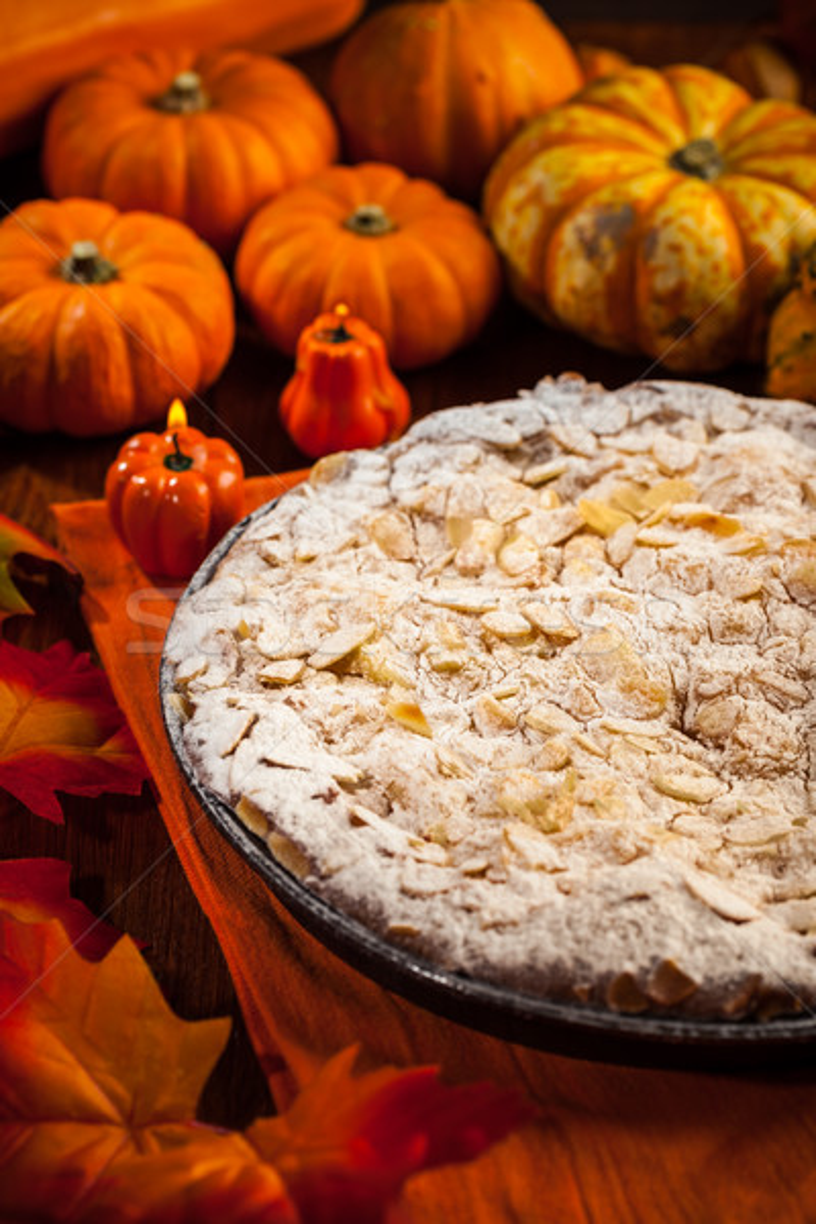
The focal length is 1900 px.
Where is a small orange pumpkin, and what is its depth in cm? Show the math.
Position in the image: (188, 137)
Opposite edges: (45, 141), (335, 133)
Apparent size = √((335 − 45)² + (141 − 133)²) = 290 px
True size ≈ 9.5 cm
Depth = focal length × true size / apparent size = 1900 × 9.5 / 290 = 62.2 cm
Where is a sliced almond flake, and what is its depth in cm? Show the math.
Position in the image: (721, 898)
Opposite edges: (684, 878), (759, 916)
Apparent size = √((759 − 684)² + (916 − 878)²) = 84 px
True size ≈ 1.7 cm
Depth = focal length × true size / apparent size = 1900 × 1.7 / 84 = 38.5 cm
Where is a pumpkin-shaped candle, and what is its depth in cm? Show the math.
Position in the image: (174, 496)
Opposite edges: (158, 574), (182, 404)
Apparent size = √((182 − 158)² + (574 − 404)²) = 172 px
True size ≈ 4.5 cm
Depth = focal length × true size / apparent size = 1900 × 4.5 / 172 = 49.7 cm
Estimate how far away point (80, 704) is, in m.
0.47
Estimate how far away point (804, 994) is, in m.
0.37
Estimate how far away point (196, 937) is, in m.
0.42
